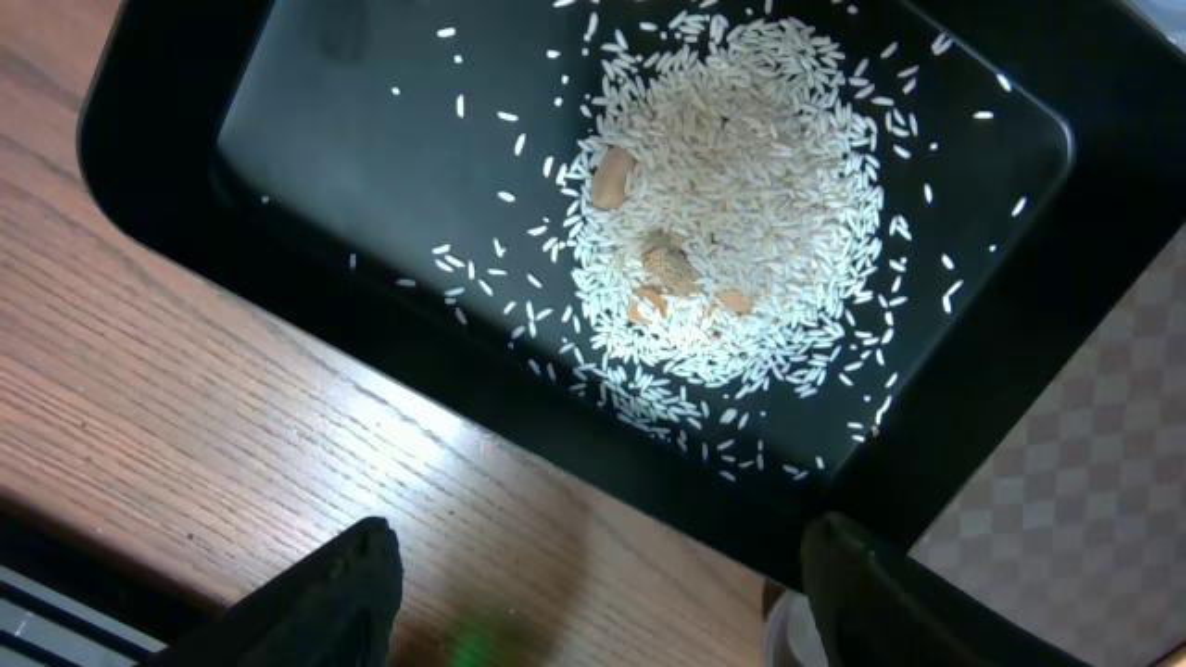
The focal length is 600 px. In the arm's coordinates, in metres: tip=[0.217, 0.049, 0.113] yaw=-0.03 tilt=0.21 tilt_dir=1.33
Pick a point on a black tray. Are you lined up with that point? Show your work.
Black tray: at (330, 147)
Spot straight below the gripper: (579, 345)
Error right in the image ~ -0.081 m
Error up in the image ~ 0.066 m
Image right, in the arm's axes = (cos(yaw), sin(yaw)) = (cos(-0.03), sin(-0.03)) = (1.000, -0.030)
Image up, in the arm's axes = (-sin(yaw), cos(yaw)) = (0.030, 1.000)
Move = error right * image right + error up * image up = -0.081 * (1.000, -0.030) + 0.066 * (0.030, 1.000) = (-0.079, 0.068) m
New position = tip + move = (0.217, 0.049) + (-0.079, 0.068) = (0.138, 0.117) m
Length of the move = sqrt((-0.079)**2 + 0.068**2) = 0.104 m
Lined up (within 0.02 m)? 0.104 >= 0.02, so no
